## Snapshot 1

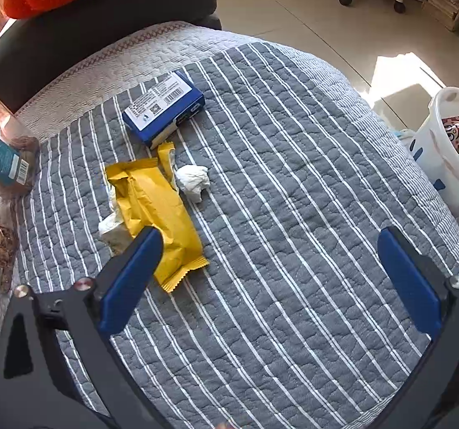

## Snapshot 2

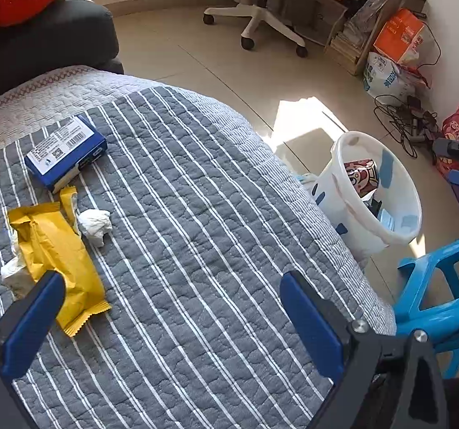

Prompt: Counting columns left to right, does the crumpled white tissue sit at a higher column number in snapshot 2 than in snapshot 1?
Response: no

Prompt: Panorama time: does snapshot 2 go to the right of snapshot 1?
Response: yes

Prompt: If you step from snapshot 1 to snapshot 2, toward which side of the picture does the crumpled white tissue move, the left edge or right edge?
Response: left edge

